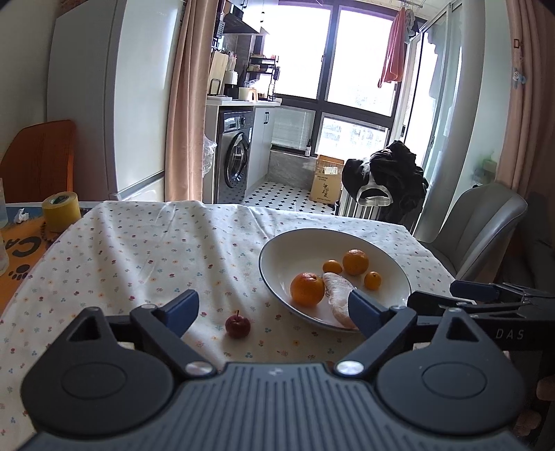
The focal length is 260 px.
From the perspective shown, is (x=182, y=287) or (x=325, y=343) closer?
(x=325, y=343)

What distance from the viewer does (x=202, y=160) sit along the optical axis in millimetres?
1283

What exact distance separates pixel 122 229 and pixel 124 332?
0.375 m

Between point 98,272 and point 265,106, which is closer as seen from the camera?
point 98,272

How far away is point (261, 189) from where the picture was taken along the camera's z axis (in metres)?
2.663

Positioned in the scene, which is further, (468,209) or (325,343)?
(468,209)

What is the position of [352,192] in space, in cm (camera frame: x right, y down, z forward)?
(38.9, -19.3, 123.3)

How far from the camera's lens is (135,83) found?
750 mm

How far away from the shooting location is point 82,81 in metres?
0.655

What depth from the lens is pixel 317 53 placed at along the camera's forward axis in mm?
2279

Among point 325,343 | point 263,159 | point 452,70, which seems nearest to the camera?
point 325,343

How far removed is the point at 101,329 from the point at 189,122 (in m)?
1.232

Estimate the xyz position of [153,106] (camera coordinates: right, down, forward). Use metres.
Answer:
(-0.505, -0.523, 0.905)

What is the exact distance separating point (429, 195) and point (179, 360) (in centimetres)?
142.7

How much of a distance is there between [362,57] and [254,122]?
4.546 ft

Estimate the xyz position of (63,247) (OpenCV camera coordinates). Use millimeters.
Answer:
(-327, 25, 302)

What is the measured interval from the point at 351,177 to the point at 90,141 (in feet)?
3.868

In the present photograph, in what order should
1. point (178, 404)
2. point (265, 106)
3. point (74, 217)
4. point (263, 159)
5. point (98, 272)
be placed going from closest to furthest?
1. point (178, 404)
2. point (98, 272)
3. point (74, 217)
4. point (265, 106)
5. point (263, 159)

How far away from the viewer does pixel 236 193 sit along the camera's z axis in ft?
6.743

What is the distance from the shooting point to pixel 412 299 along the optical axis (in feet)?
0.628

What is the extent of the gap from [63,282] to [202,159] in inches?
44.64

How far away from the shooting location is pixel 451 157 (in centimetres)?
103.8

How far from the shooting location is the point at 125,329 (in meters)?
0.081
